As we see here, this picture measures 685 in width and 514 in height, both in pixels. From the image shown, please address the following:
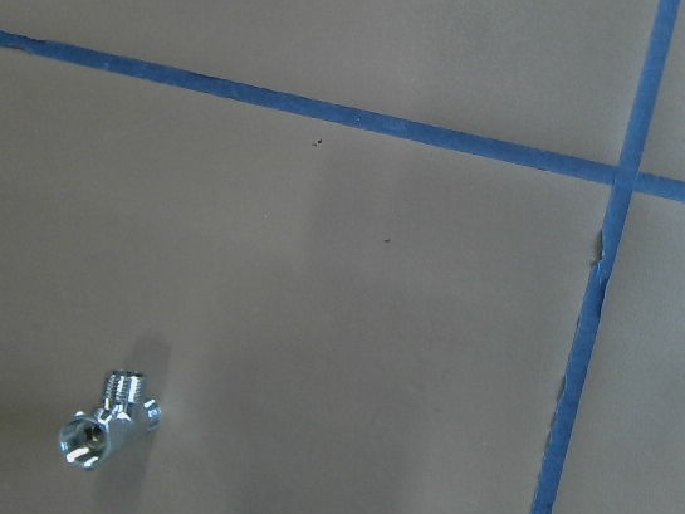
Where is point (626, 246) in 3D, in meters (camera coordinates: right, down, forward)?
(0.145, -0.005, 0.291)

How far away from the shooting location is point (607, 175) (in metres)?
0.293

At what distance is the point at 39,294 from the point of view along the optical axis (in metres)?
0.332

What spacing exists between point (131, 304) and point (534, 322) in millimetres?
217

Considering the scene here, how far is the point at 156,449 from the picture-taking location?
319 millimetres

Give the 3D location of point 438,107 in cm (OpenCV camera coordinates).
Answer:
(5.1, -7.9, 30.7)

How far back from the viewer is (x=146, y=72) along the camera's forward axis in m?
0.329

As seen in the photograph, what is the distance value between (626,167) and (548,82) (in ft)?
0.195

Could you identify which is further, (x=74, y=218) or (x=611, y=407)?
(x=74, y=218)

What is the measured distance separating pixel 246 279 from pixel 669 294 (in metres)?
0.218

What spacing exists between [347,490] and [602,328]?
0.512ft

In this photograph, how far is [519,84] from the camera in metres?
0.301

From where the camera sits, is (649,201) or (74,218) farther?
(74,218)

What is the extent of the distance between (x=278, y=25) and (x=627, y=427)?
0.280 m

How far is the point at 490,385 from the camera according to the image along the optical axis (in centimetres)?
29.7

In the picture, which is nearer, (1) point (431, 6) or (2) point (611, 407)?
(2) point (611, 407)

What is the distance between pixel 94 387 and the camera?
325 mm

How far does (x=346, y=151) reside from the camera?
31.2 centimetres

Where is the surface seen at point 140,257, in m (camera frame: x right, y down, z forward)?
(-0.111, 0.000, 0.325)

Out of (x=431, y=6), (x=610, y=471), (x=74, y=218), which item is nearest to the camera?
(x=610, y=471)

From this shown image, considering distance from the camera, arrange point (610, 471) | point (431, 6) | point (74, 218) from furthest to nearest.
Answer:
point (74, 218) > point (431, 6) > point (610, 471)

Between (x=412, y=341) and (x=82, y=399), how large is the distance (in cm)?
18.5

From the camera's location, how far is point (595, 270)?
29.2 cm
